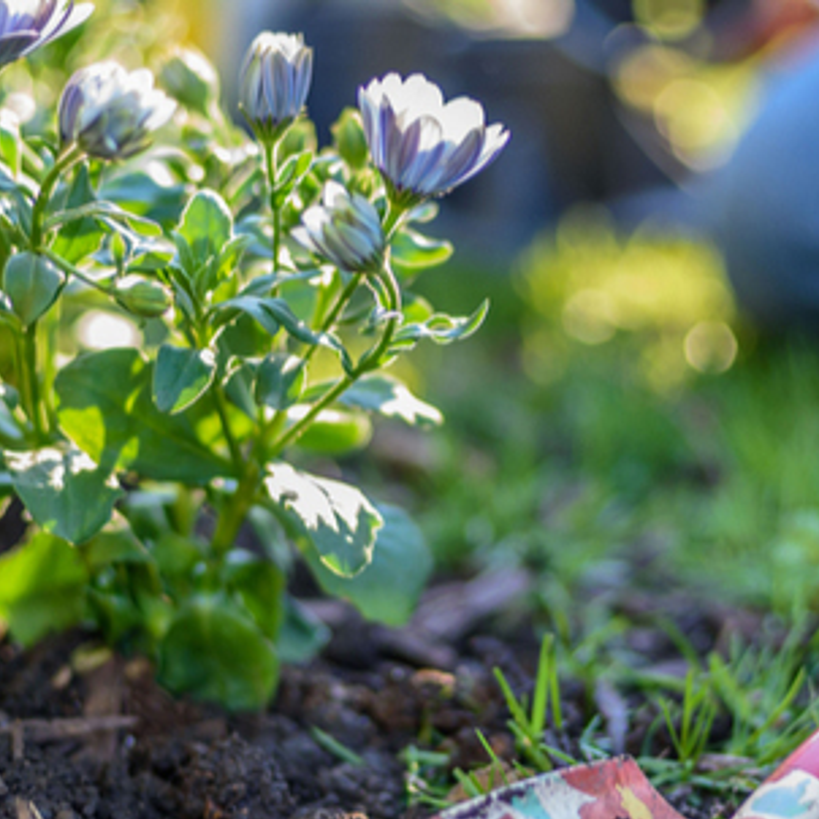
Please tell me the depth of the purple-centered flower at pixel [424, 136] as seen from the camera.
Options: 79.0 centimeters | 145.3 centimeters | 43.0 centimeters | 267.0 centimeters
43.0 centimeters
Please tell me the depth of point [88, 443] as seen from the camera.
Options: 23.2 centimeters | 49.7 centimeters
49.7 centimeters
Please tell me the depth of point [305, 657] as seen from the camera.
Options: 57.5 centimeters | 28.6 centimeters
57.5 centimeters
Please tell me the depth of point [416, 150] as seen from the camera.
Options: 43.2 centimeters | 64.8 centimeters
43.2 centimeters
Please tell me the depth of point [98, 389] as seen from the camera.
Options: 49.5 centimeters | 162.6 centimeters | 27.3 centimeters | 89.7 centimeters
49.5 centimeters
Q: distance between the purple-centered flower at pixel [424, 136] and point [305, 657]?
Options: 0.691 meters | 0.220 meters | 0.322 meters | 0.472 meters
0.220 meters
